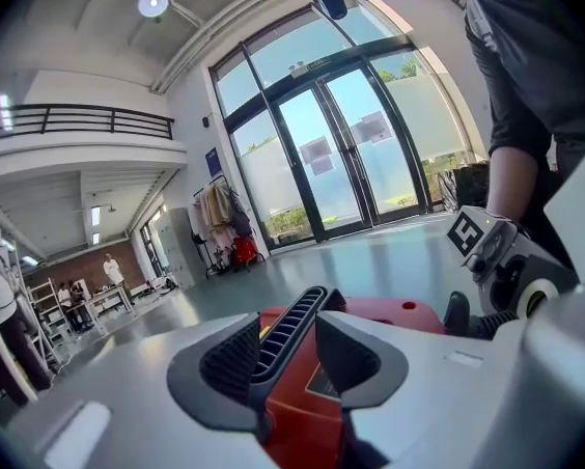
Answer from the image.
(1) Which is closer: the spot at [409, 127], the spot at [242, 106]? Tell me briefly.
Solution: Closer: the spot at [409, 127]
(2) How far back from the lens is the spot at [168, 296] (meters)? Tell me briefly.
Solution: 3.08 m, roughly.
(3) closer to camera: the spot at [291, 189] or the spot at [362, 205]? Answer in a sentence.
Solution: The spot at [362, 205] is closer to the camera.
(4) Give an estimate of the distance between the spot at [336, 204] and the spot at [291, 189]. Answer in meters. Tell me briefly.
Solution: Approximately 0.73 m.
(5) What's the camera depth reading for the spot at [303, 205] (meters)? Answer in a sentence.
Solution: It's about 2.39 m away.
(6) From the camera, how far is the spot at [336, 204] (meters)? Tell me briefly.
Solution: Approximately 2.24 m.
